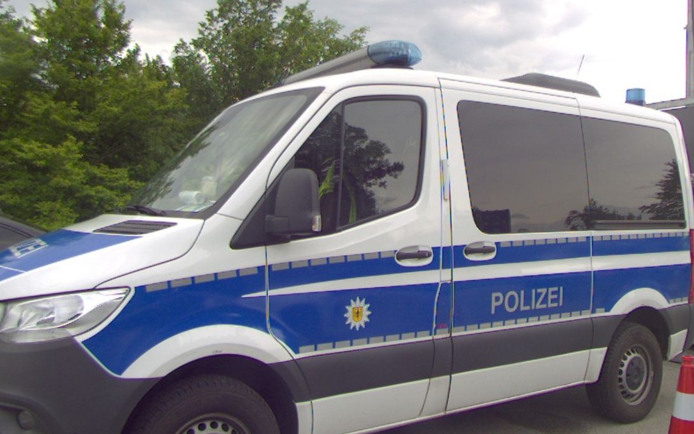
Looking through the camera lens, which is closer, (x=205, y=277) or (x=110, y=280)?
(x=110, y=280)

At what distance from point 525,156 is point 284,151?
7.46ft

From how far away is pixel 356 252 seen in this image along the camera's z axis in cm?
326

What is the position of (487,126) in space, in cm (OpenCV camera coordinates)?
(86, -53, 377)

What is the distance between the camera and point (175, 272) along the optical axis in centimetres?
274

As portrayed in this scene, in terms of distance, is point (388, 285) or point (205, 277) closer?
point (205, 277)

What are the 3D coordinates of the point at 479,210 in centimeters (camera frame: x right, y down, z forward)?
(78, -3, 365)

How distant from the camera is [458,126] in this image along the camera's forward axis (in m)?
3.66

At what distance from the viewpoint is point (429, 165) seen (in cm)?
356

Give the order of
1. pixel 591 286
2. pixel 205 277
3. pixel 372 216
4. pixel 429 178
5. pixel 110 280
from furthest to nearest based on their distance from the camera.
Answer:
pixel 591 286 > pixel 429 178 > pixel 372 216 > pixel 205 277 > pixel 110 280

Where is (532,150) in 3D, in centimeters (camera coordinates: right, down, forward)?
(173, -60, 579)

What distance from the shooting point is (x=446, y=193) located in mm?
3588

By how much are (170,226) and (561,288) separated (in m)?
2.56

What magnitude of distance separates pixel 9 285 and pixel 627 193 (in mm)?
4141

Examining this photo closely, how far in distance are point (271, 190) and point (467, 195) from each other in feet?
6.11

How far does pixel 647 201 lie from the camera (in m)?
4.78

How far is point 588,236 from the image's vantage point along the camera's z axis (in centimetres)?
431

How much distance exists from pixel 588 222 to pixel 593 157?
0.45 metres

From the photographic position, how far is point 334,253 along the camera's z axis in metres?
3.19

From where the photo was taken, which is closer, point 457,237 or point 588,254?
point 457,237

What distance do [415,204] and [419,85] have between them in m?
0.68

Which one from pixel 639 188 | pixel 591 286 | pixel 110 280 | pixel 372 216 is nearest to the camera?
pixel 110 280

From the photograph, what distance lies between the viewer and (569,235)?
13.8 feet
